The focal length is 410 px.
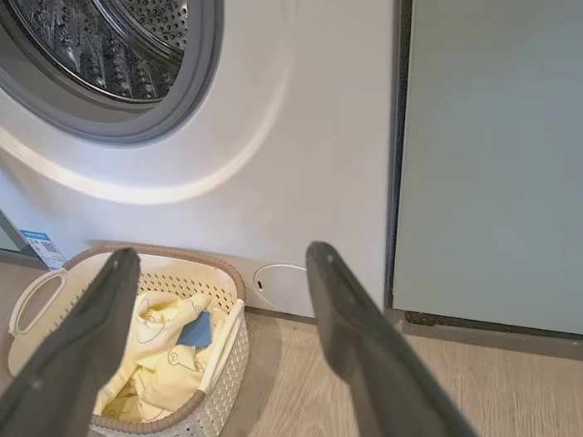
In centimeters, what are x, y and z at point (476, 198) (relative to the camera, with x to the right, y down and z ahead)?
(15.3, -1.7, 36.7)

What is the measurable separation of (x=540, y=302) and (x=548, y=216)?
12.0 cm

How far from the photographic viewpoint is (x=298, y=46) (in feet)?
1.00

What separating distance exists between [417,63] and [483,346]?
1.310 ft

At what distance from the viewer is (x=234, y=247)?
0.50 m

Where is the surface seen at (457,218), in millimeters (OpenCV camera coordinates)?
(145, -1, 388)

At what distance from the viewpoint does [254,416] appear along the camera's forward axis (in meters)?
0.51

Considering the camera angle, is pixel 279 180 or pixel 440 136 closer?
pixel 440 136

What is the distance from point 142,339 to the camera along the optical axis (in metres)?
0.43

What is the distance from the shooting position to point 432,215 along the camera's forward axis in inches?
15.38

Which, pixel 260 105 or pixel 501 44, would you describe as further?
pixel 260 105

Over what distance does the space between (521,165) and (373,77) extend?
0.13 meters

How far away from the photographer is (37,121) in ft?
1.47

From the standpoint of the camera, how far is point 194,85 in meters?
0.37

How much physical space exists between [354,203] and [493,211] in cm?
11.4

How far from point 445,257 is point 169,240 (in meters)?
0.33

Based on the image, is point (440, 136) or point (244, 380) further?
point (244, 380)

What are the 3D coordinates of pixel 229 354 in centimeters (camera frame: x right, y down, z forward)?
(-6.3, 13.8, 41.0)

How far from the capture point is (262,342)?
57.7 cm

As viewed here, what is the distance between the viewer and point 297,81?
32.3cm

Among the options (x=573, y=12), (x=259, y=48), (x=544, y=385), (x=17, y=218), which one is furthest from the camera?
(x=17, y=218)

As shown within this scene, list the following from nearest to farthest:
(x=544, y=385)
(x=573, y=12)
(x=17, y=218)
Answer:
1. (x=573, y=12)
2. (x=544, y=385)
3. (x=17, y=218)

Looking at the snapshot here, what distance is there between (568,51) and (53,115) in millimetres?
481
